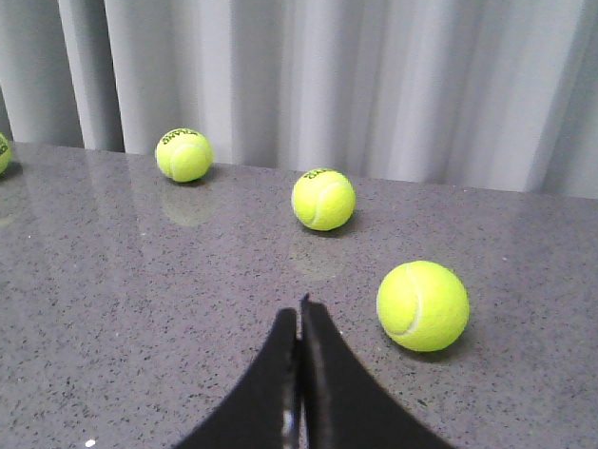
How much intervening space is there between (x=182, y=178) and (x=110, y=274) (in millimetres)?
182

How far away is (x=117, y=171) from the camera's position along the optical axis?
0.619 metres

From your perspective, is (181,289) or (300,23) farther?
(300,23)

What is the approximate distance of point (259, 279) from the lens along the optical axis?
0.429 m

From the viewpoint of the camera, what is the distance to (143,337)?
14.18 inches

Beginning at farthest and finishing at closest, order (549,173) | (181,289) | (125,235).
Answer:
(549,173) → (125,235) → (181,289)

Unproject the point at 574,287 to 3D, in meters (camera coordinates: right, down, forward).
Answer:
(0.253, 0.058, 0.439)

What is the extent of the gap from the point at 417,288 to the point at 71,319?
269mm

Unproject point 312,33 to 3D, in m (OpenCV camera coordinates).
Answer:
(0.016, -0.232, 0.567)

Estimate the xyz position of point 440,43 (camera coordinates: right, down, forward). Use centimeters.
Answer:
(16.6, -21.2, 54.9)

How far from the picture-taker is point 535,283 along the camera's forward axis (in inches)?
17.34

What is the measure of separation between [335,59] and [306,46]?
0.040m

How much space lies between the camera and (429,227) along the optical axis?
523 mm

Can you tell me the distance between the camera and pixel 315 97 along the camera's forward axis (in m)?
0.605

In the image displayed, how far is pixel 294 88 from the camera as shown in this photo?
62.1 cm

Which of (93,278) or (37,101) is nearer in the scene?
(93,278)

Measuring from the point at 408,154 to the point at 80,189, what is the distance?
16.50 inches

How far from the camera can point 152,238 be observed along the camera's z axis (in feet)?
1.580

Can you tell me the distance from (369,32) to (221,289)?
368mm

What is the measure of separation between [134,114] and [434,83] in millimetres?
404

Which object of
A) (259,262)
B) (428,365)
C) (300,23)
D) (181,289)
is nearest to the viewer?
(428,365)

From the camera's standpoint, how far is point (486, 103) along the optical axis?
0.601 meters

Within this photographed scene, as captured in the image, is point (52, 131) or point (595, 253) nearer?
point (595, 253)
